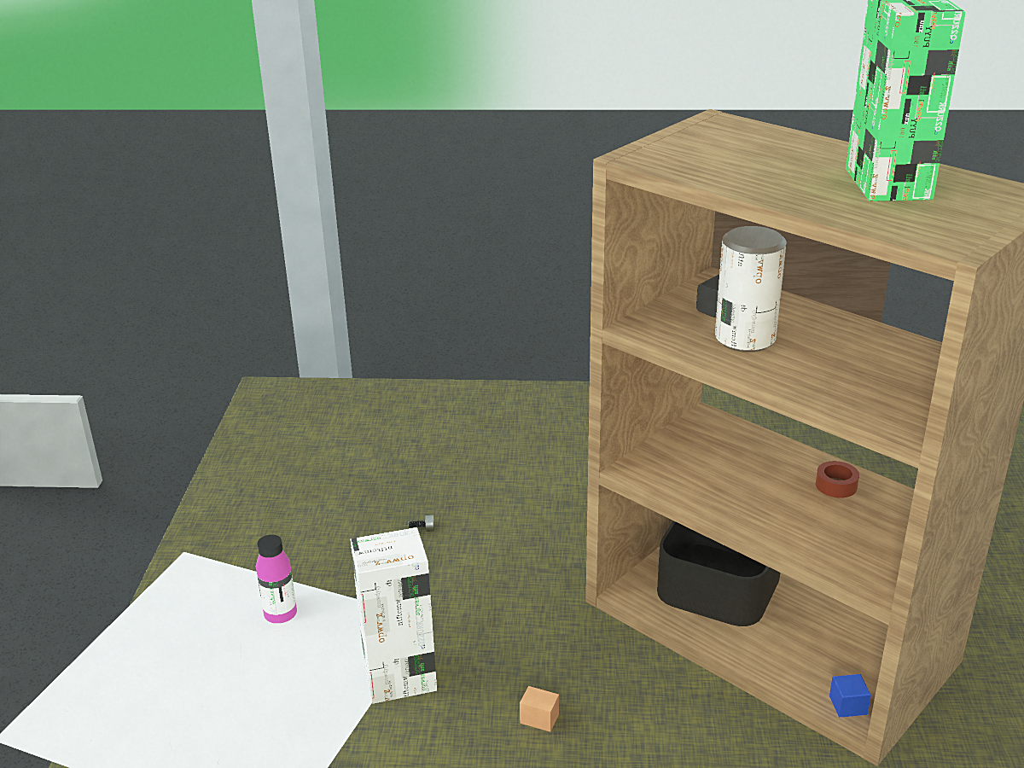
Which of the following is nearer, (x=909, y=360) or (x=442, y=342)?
(x=909, y=360)

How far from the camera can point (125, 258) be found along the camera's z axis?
4.281m

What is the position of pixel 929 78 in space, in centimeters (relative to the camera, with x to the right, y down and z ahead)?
(37.6, -27.5, 107.0)

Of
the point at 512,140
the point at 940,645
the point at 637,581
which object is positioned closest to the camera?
the point at 940,645

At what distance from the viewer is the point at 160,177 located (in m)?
4.977

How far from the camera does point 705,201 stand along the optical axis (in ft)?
3.824

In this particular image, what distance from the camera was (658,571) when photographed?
1.523 meters

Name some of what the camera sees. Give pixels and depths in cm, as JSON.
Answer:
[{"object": "block", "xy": [850, 695], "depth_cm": 133.3}, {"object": "bolt", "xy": [426, 523], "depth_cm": 167.1}]

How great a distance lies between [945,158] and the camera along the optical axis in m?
4.994

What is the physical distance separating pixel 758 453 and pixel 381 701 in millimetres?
545

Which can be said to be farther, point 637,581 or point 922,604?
point 637,581

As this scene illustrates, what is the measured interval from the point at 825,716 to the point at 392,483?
727 mm

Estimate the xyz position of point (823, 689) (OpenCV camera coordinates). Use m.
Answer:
(0.364, 0.356, 1.387)

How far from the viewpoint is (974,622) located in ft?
4.933

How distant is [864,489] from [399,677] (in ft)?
1.928

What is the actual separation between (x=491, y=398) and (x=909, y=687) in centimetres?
89.0

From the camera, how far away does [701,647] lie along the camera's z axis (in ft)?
4.758

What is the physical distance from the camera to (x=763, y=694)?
139.0 centimetres
